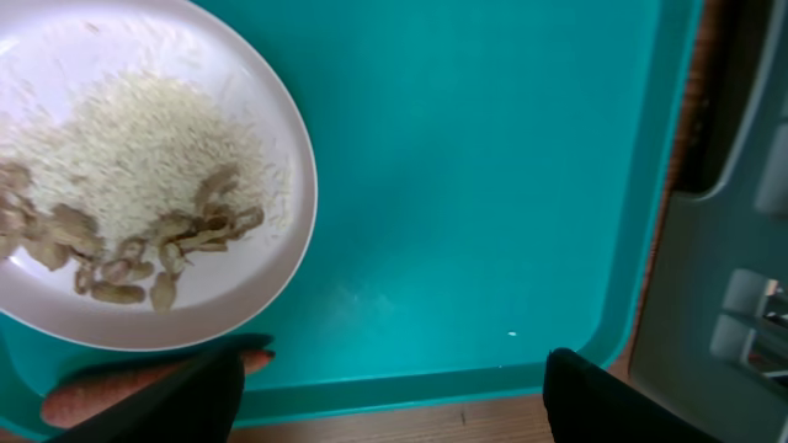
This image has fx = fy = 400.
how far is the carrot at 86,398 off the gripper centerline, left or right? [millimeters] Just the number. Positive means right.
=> -174
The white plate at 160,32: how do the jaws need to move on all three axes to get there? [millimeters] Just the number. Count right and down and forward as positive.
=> -114, -71, +143
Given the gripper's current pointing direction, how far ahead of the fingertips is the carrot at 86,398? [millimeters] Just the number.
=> 86
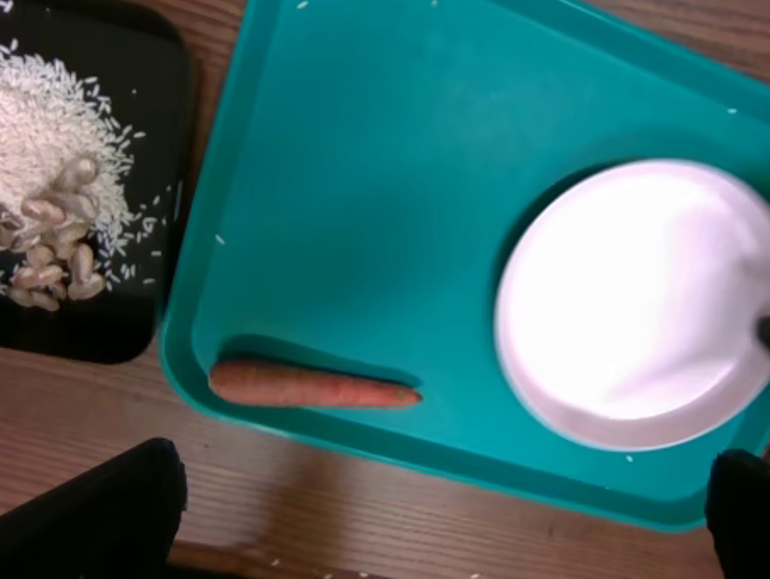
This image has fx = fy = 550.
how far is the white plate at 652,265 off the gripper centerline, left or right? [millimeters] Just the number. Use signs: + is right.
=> +133
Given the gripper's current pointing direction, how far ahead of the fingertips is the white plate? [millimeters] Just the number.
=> 254
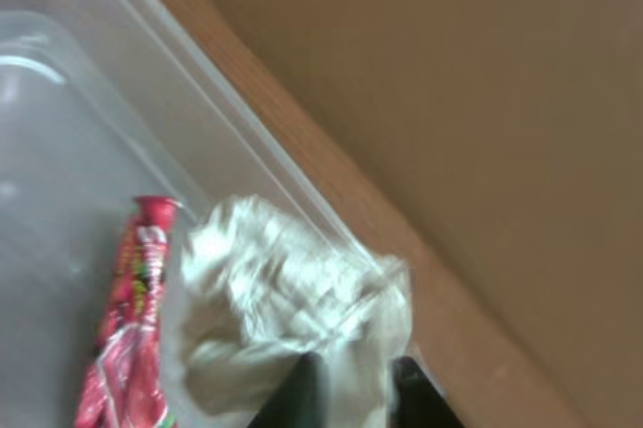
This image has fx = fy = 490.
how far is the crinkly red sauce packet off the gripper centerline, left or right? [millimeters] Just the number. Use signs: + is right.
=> -118
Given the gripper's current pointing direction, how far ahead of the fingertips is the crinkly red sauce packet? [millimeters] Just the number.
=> 100
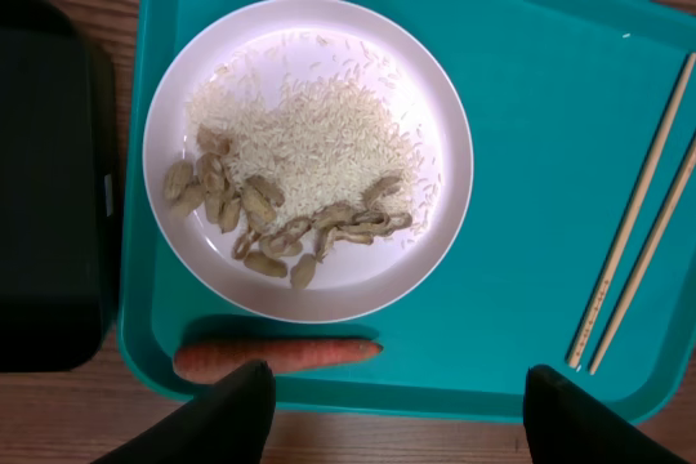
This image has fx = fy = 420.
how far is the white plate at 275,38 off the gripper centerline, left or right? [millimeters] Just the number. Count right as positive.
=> -69
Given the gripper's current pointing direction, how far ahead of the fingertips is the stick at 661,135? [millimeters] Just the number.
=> 225
